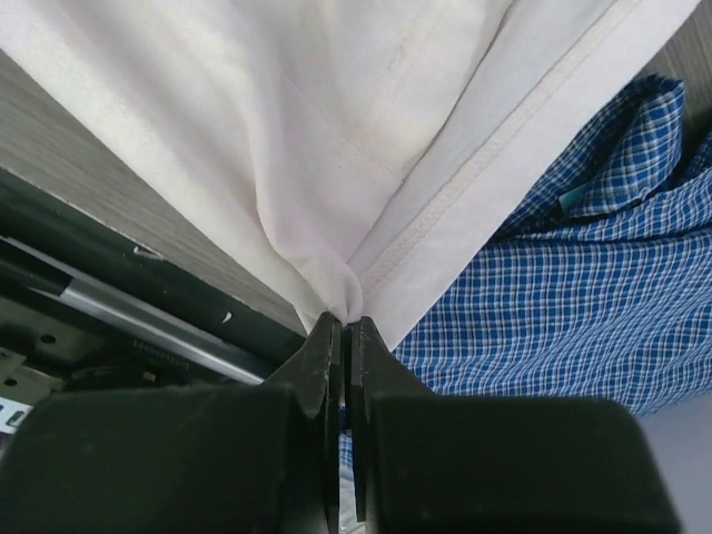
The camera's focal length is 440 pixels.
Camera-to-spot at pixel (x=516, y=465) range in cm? Approximately 3.1 cm
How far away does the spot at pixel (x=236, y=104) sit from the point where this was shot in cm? Approximately 15.3 cm
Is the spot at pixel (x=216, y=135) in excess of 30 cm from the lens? No
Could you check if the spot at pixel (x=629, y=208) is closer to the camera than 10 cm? No
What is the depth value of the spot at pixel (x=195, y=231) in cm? Approximately 20.0 cm
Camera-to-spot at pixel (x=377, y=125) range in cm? Approximately 16.9 cm
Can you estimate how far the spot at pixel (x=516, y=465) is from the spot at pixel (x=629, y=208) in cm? Approximately 19.5 cm
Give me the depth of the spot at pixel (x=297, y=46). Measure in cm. Approximately 15.3 cm
